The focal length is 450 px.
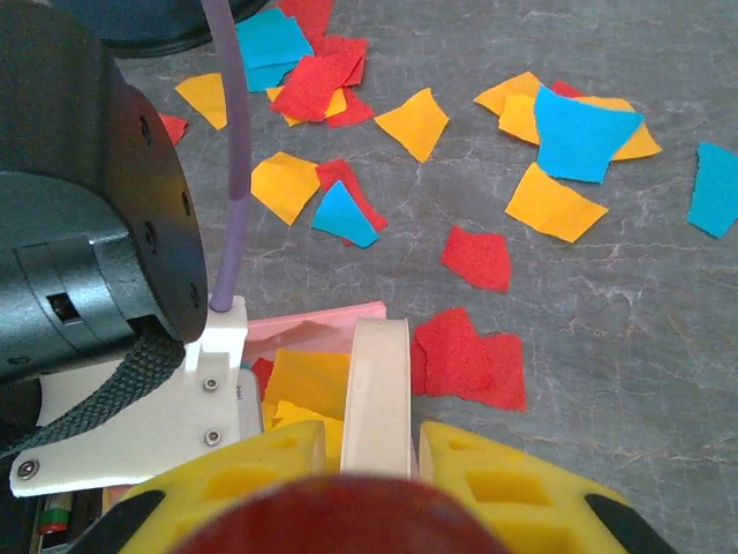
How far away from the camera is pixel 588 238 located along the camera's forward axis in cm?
28.4

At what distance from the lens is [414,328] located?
272 mm

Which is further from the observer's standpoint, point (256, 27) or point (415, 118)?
point (256, 27)

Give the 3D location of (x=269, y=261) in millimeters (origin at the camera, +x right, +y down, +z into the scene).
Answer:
(-70, -8, 301)

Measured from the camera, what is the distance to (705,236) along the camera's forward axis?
27.6 centimetres

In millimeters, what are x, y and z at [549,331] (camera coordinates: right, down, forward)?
(103, 34, 263)

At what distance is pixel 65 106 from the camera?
0.068 meters

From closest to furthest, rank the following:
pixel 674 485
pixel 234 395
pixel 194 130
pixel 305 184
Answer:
pixel 234 395
pixel 674 485
pixel 305 184
pixel 194 130

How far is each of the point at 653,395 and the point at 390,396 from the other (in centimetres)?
17.2

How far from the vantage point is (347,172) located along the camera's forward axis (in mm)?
322

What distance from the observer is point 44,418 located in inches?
5.27

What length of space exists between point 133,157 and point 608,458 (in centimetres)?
25.5

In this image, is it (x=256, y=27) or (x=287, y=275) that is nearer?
(x=287, y=275)

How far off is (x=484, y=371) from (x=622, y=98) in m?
0.226

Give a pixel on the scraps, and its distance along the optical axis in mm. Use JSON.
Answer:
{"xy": [473, 255], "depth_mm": 287}

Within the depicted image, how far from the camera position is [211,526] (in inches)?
2.40

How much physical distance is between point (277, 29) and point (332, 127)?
0.401 ft

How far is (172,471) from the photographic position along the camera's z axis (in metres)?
0.071

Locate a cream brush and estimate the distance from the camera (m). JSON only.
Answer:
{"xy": [379, 387], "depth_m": 0.160}
